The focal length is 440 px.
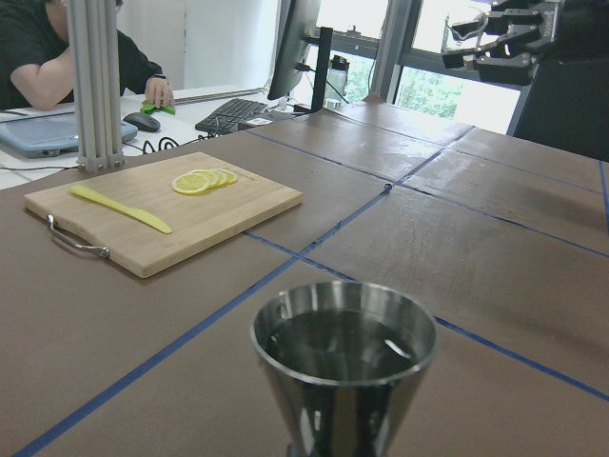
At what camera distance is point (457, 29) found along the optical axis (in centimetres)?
52.6

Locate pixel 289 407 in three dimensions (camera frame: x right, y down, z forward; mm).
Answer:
(-7, 80, 201)

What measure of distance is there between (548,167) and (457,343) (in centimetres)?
93.2

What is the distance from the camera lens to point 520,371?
1.511 feet

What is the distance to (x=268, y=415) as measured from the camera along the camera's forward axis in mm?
365

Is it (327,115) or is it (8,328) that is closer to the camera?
(8,328)

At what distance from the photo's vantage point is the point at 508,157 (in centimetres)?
123.8

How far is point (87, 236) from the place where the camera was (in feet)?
1.742

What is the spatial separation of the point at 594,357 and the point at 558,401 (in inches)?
4.33

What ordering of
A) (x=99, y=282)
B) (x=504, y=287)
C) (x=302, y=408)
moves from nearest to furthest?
(x=302, y=408), (x=99, y=282), (x=504, y=287)

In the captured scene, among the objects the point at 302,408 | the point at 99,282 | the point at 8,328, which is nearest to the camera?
the point at 302,408

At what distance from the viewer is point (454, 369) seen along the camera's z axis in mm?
448

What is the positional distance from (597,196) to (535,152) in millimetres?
329

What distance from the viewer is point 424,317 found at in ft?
0.714

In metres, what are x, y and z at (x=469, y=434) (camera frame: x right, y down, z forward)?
(0.142, 0.175, 0.380)

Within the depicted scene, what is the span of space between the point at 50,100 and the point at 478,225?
3.974ft

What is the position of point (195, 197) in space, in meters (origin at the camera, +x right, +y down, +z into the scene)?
(-0.163, -0.050, 0.659)

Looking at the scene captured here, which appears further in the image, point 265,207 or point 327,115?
point 327,115

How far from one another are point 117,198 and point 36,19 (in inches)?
41.60

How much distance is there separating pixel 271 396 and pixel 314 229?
0.326 meters

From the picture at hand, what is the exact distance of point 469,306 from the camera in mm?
555

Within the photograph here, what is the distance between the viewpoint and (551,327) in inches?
21.32
